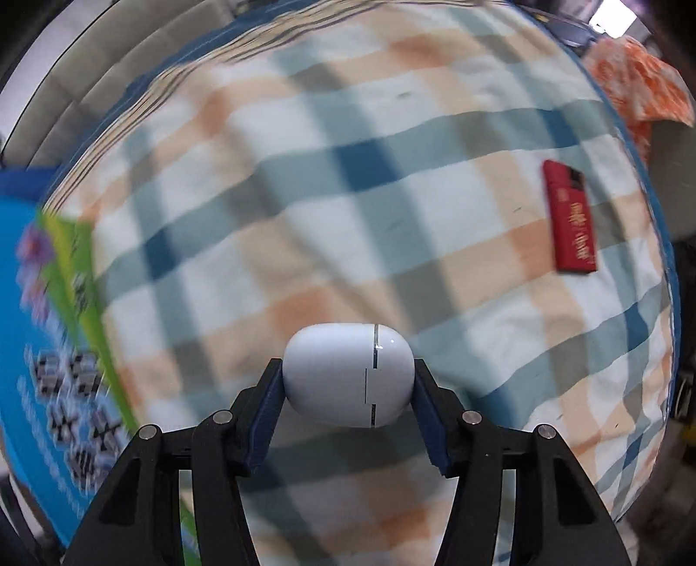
What's the distance from my viewpoint to the point at [520, 446]?
(A) 5.2 inches
(B) 2.4 inches
(C) 1.1 inches
(D) 11.4 inches
Answer: (B)
How far does the camera sit from the point at [255, 333]?
(A) 5.3 inches
(B) 2.7 inches
Answer: (A)
How far is the point at [322, 226] from me, looking through this camera?
(A) 11.1 inches
(B) 5.1 inches
Answer: (B)
